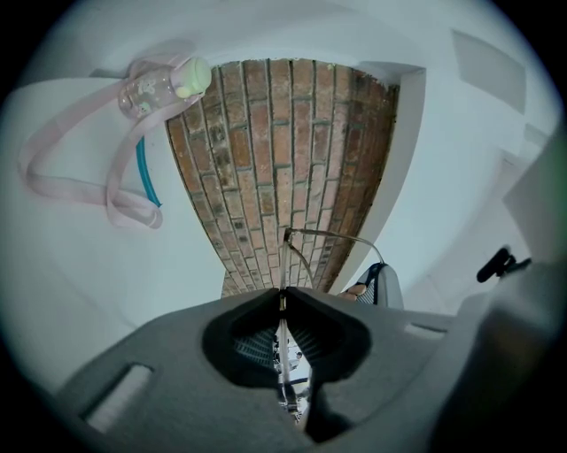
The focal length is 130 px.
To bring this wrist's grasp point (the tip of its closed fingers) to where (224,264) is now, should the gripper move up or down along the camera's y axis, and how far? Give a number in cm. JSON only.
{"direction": "down", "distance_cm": 16.5}

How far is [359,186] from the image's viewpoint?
18.70 inches

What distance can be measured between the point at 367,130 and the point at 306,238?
0.500 metres

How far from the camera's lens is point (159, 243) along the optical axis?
0.889 feet

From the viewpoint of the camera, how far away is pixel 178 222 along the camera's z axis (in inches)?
13.90

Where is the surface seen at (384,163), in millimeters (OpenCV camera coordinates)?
(382, -236, 412)

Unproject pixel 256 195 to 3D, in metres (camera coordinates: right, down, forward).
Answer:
(-0.093, -0.100, 0.449)

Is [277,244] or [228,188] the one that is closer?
[228,188]

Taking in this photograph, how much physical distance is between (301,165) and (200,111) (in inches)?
13.11

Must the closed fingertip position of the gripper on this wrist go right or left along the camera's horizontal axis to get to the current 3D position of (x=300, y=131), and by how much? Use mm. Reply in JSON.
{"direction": "right", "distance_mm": 41}

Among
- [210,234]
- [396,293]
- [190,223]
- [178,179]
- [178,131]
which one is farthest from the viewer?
[210,234]

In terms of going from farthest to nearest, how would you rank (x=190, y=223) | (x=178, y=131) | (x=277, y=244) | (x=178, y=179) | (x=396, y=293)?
(x=277, y=244)
(x=190, y=223)
(x=178, y=179)
(x=178, y=131)
(x=396, y=293)

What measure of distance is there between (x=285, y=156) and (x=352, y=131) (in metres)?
0.228

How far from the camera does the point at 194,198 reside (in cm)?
41.8

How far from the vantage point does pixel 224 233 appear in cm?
53.6

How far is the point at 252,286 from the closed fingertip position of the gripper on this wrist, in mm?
883

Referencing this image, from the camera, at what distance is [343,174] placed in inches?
17.24

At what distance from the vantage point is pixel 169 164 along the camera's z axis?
302 mm

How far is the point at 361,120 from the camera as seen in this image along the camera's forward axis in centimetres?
32.0

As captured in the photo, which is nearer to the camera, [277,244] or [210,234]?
[210,234]

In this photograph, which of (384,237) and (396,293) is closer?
(396,293)

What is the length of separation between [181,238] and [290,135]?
453 millimetres

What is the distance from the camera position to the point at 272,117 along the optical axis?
0.302 m

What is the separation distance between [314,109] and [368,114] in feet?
0.606

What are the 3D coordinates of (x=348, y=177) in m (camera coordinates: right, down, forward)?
(0.238, -0.175, 0.447)

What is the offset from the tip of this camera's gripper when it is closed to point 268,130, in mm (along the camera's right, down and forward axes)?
(-49, -315, 213)

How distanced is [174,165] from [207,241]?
329 mm
